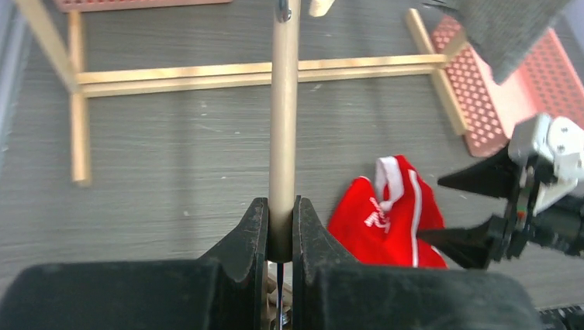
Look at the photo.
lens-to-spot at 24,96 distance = 43 cm
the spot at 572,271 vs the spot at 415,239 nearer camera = the spot at 415,239
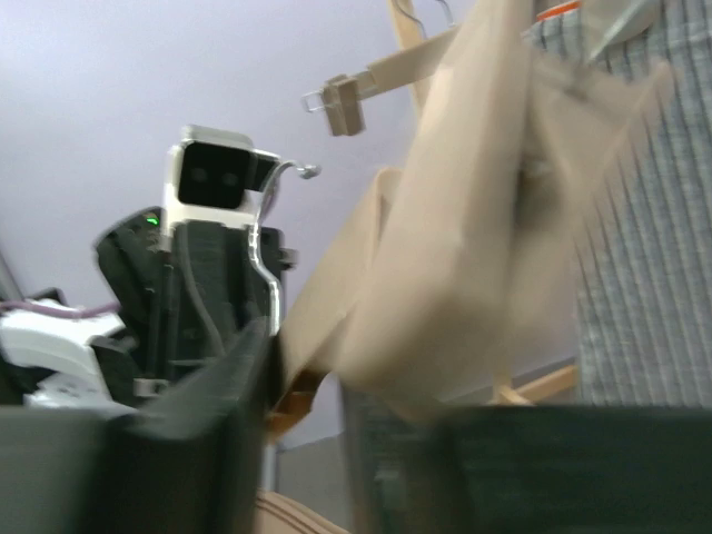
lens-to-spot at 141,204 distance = 70 cm
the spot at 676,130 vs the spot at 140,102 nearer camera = the spot at 676,130
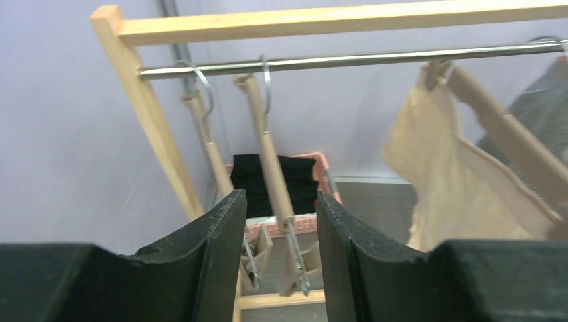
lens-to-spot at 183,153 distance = 66 cm
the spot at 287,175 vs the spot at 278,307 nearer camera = the spot at 278,307
